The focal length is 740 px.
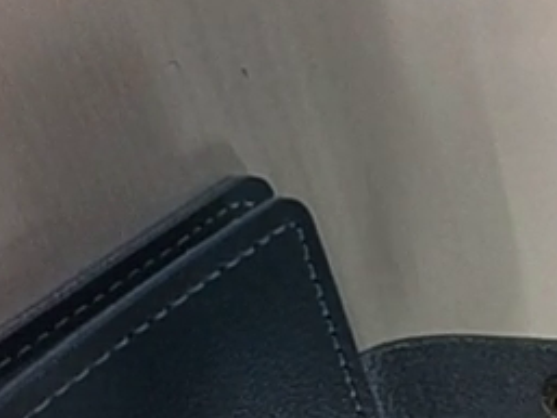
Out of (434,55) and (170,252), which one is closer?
(170,252)

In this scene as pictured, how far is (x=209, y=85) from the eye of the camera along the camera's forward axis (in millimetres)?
108

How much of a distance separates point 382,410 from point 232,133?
2.14 inches

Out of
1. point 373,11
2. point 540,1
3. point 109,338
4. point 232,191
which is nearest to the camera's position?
point 109,338

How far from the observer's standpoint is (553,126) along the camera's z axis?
188 millimetres

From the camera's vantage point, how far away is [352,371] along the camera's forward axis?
109mm

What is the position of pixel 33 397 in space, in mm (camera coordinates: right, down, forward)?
(-27, 20, 77)

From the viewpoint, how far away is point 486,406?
115mm

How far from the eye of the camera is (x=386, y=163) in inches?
5.43

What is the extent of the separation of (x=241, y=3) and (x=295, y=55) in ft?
0.045

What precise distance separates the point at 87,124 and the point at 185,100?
0.65 inches

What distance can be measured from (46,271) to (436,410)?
0.069m

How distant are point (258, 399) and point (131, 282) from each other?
0.90 inches

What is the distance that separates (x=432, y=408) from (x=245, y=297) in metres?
0.046

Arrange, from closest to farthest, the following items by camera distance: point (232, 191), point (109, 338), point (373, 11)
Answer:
point (109, 338), point (232, 191), point (373, 11)

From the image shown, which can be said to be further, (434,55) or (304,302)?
(434,55)

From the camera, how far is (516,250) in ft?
0.575

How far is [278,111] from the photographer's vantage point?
0.389 feet

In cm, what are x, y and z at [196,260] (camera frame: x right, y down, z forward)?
(-1.0, 0.6, 9.1)

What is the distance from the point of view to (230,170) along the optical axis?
0.112 meters

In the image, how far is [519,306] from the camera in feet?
0.584

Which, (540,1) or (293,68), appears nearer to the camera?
(293,68)

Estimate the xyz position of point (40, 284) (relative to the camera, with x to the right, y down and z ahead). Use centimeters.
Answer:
(-3.1, 1.0, 9.1)
